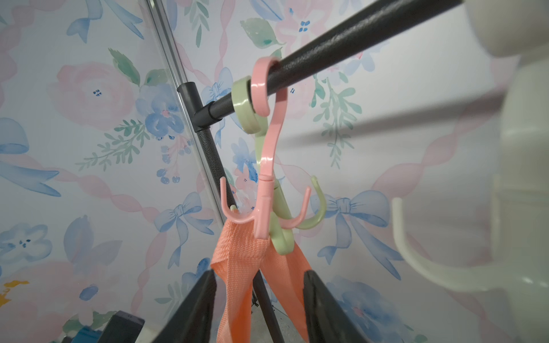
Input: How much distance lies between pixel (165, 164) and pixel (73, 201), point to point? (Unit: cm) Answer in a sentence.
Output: Pixel (165, 164) and pixel (73, 201) sit about 20.0 cm from each other.
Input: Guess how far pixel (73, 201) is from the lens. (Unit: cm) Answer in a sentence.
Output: Pixel (73, 201) lies at roughly 40.7 cm from the camera.
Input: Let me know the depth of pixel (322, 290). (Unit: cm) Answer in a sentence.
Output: In camera coordinates, pixel (322, 290) has a depth of 7.5 cm.
